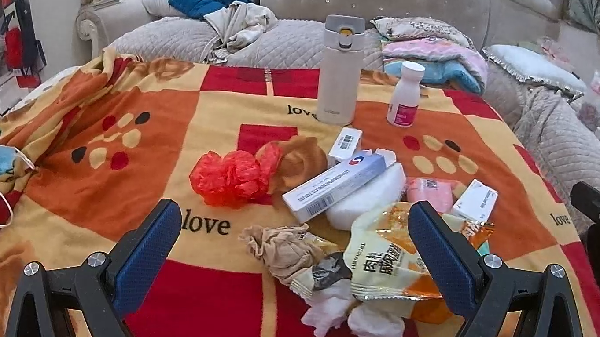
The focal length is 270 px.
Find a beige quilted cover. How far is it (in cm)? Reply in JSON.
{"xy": [292, 44], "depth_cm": 111.3}
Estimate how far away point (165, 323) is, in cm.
16.9
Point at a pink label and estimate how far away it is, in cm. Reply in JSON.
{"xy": [404, 117], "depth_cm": 42.8}
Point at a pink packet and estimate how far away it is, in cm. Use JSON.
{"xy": [431, 190], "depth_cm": 28.4}
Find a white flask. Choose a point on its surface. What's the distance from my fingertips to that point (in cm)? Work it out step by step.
Where the fingertips would meet: pixel (294, 200), depth ~ 13.1 cm
White flask: pixel (343, 36), depth ~ 34.7 cm
Ahead = object depth - fingertip depth = 34.7 - 13.1 = 21.6 cm
Right of the fingertips ~ 6.6 cm
Down from the fingertips ~ -16.1 cm
Straight-line distance = sqrt(ahead**2 + right**2 + down**2) = sqrt(21.6**2 + 6.6**2 + (-16.1)**2) = 27.7 cm
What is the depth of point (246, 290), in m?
0.21
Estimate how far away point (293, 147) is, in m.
0.38
